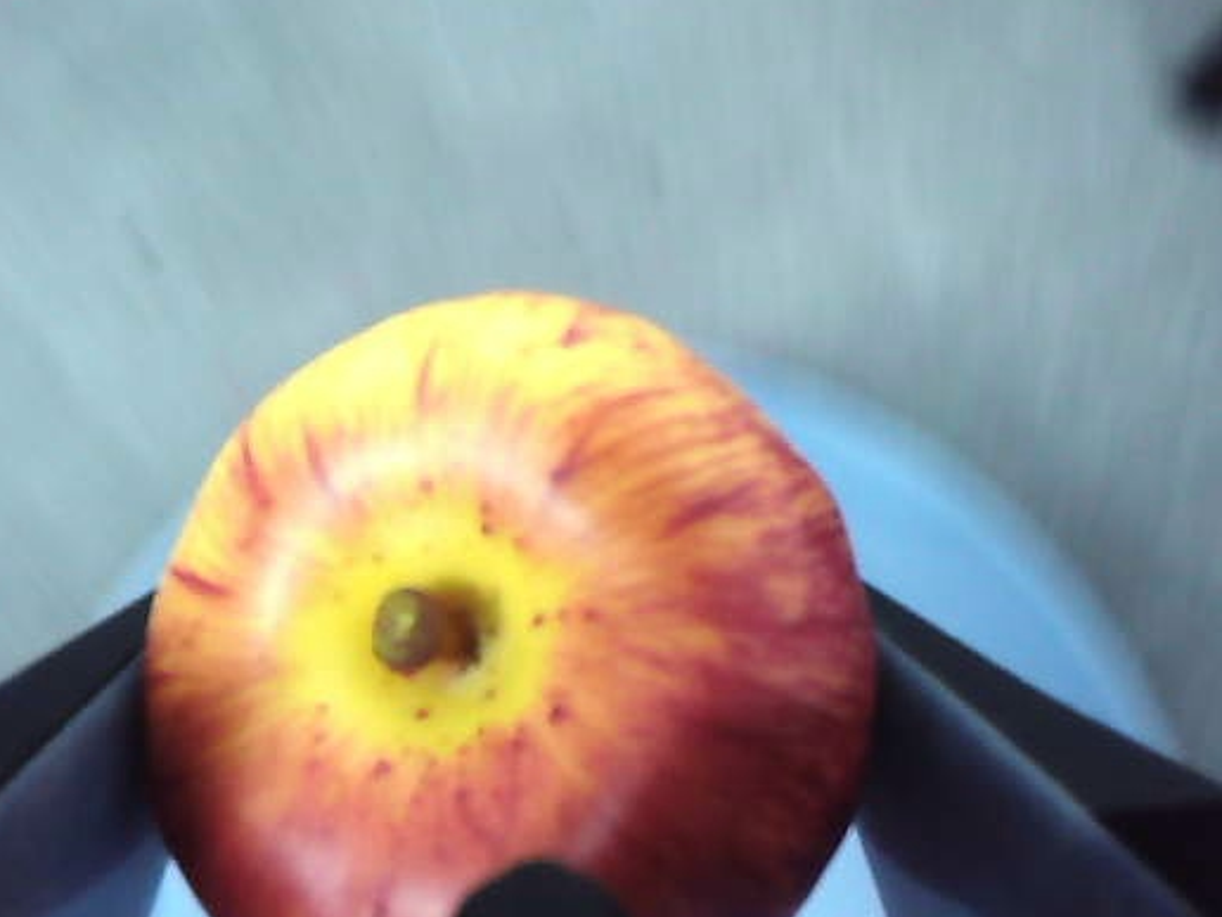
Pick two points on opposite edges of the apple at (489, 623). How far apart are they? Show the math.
Physical size ≈ 6.5 cm
Edge pixels: (150, 623), (870, 623)
Apparent size = 870 - 150 = 720 px
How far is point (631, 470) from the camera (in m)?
0.09
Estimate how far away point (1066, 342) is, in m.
0.24
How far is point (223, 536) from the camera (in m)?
0.10
